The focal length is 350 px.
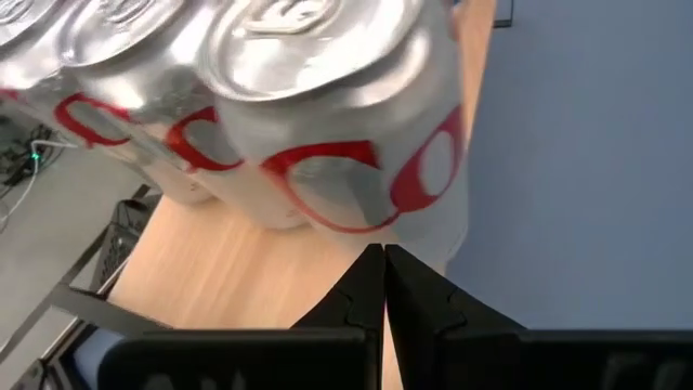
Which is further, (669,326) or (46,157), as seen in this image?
(46,157)

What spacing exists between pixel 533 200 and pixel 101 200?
1.97 meters

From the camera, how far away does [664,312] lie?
10.14 inches

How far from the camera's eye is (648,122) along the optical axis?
1.067 feet

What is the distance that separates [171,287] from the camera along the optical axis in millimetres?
214

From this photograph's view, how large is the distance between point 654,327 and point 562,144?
17.1 centimetres

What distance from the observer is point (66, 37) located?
12.2 centimetres

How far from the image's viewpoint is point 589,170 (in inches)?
12.64

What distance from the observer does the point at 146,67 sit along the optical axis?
109 millimetres

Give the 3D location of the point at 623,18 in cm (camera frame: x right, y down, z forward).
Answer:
(30.5, -20.0, 38.7)

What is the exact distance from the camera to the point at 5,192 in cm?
199.3

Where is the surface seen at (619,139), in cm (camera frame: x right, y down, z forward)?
(25.4, -5.6, 32.6)

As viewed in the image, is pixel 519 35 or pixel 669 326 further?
pixel 519 35

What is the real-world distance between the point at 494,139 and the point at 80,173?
219.1 cm

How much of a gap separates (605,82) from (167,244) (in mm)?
430

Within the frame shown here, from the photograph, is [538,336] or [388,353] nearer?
[538,336]

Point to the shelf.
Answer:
(233, 270)

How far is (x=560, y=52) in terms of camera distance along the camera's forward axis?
0.39 metres
